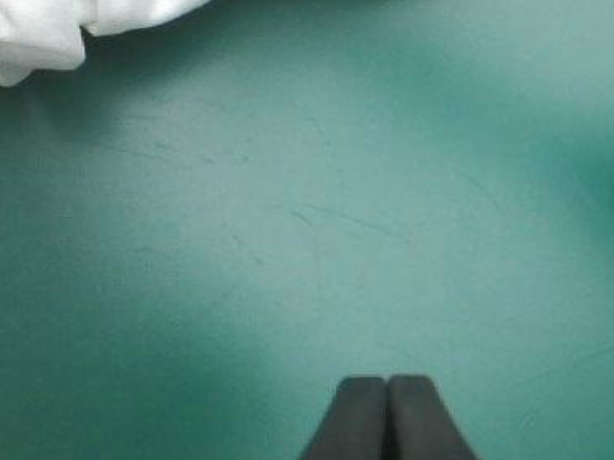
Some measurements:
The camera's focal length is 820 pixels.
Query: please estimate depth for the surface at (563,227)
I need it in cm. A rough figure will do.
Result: That's 35 cm.
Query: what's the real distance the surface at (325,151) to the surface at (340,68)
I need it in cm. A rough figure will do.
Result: Just about 4 cm.
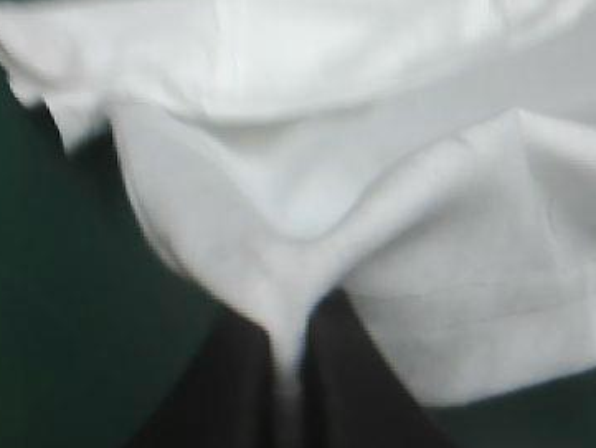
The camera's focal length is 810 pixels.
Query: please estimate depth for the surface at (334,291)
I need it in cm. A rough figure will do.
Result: That's 12 cm.
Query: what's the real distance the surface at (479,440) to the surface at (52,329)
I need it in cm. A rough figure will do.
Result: Just about 23 cm.
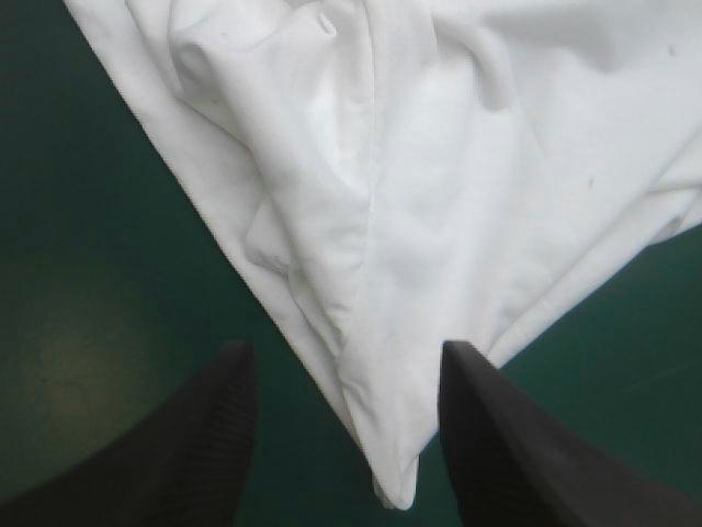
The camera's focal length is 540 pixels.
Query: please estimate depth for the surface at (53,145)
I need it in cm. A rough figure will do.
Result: That's 24 cm.
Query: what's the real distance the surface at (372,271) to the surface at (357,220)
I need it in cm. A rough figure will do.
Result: Just about 3 cm.
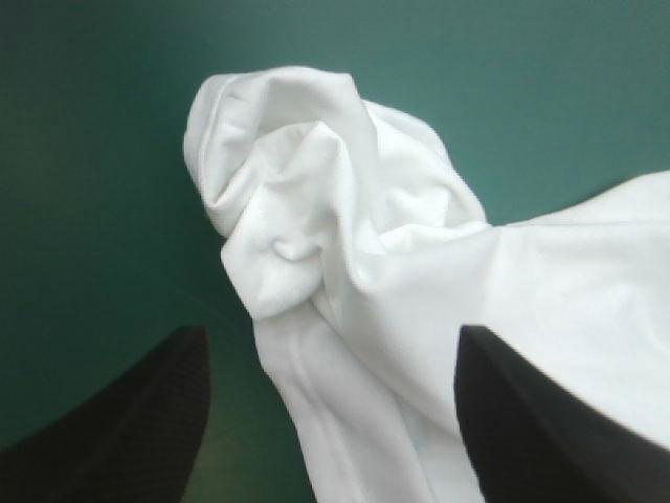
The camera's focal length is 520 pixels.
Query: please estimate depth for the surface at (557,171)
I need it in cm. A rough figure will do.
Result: That's 24 cm.
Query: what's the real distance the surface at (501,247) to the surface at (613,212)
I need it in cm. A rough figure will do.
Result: Just about 5 cm.
